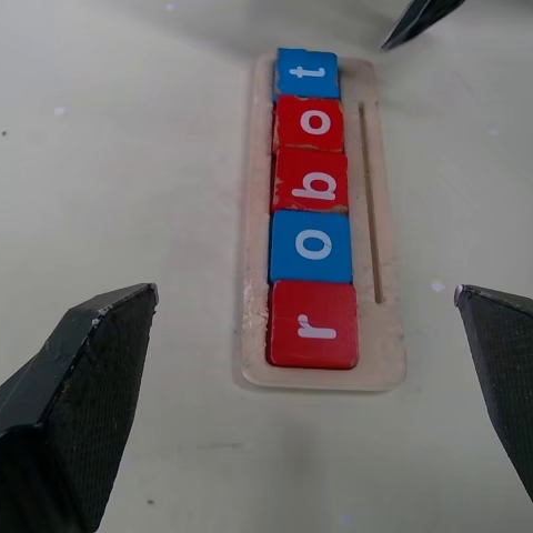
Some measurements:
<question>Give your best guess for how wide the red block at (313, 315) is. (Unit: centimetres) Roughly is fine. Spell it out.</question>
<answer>three centimetres</answer>
